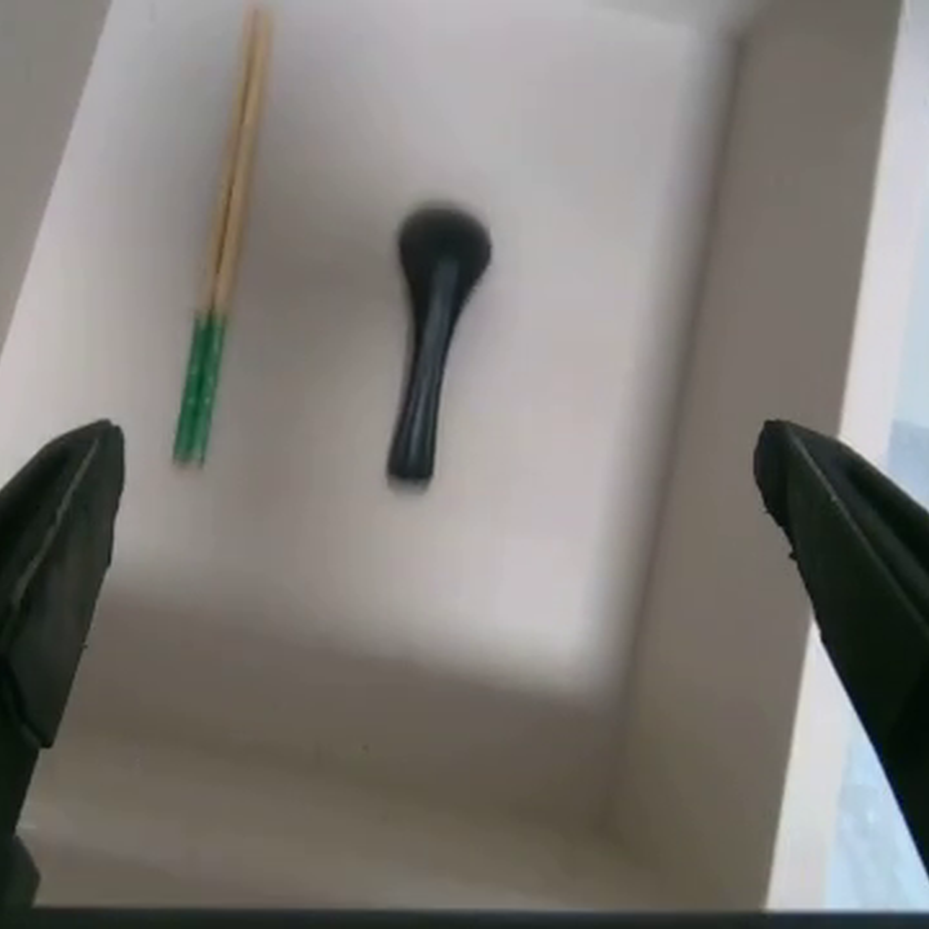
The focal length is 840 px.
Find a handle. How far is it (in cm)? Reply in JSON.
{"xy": [414, 452], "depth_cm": 41.0}
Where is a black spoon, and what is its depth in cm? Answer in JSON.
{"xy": [442, 233], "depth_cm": 42.3}
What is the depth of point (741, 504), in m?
0.36
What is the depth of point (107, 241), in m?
0.42
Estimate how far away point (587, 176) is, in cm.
42.4
